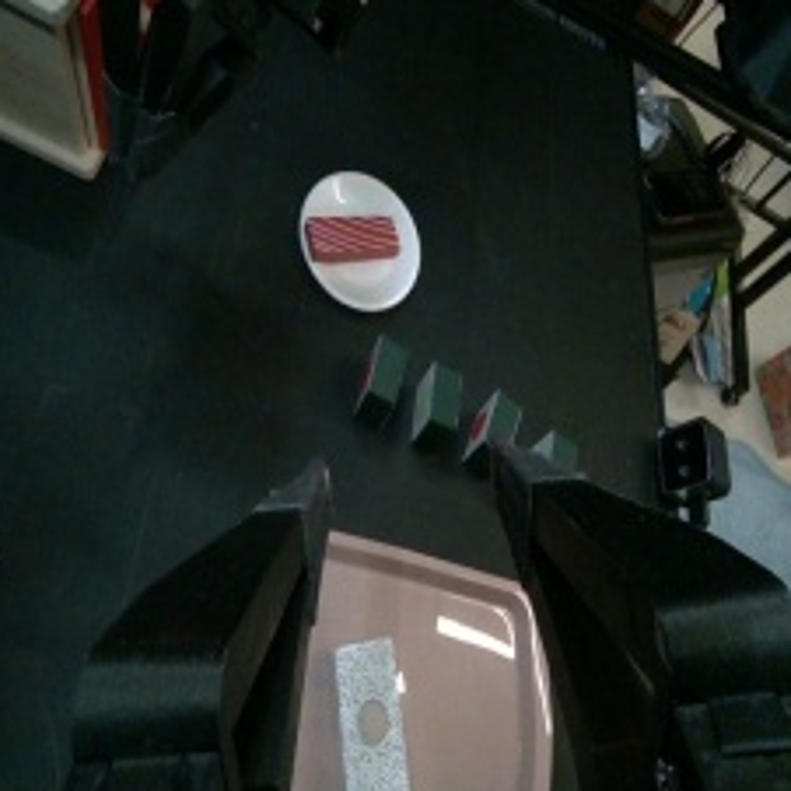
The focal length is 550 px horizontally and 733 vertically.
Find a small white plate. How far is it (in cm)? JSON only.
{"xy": [386, 285], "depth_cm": 41.9}
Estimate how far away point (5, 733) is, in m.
0.28
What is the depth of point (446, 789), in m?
0.34
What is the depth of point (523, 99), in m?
0.53
